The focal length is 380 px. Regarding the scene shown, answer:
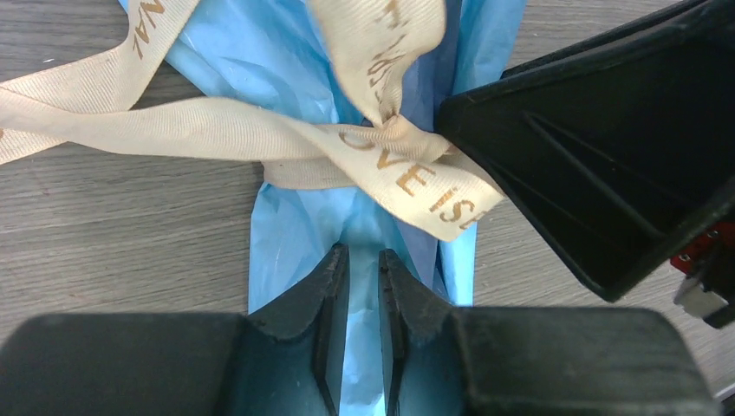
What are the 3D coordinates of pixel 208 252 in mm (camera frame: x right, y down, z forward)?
(-67, 18, 158)

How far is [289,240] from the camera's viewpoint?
0.513 ft

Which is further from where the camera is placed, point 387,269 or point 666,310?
point 666,310

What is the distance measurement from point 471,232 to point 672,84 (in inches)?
4.02

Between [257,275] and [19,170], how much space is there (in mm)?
91

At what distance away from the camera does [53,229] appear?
13.6cm

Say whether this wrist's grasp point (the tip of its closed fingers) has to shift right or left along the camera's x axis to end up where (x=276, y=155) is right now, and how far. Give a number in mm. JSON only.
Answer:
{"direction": "left", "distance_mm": 28}

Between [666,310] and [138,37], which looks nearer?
[138,37]

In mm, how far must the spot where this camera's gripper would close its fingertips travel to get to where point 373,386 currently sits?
67

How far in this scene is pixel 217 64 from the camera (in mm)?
137

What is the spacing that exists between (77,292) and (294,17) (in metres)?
0.132

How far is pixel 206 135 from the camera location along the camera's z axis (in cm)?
12.7

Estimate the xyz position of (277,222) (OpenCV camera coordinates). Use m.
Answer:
(-0.037, 0.005, 0.157)

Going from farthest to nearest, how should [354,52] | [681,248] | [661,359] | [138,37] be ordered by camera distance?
[138,37]
[354,52]
[681,248]
[661,359]

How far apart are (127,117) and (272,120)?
52 millimetres

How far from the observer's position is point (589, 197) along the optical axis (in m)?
0.098

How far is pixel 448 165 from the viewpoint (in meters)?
0.126

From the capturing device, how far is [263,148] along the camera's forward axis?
0.412ft

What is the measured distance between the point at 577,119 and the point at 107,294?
173 millimetres

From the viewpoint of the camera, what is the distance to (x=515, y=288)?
23.2cm

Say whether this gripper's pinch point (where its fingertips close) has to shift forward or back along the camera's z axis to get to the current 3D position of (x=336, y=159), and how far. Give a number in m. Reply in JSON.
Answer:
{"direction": "back", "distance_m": 0.039}

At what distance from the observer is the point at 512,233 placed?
8.89 inches

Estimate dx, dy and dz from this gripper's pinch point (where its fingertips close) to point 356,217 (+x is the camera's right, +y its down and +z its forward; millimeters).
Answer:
(-2, -15, 3)

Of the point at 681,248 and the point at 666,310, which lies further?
the point at 666,310

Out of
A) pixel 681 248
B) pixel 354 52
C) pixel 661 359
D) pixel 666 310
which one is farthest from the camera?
pixel 666 310

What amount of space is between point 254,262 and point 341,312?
62mm

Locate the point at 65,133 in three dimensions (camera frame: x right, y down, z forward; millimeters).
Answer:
(-104, -27, 127)
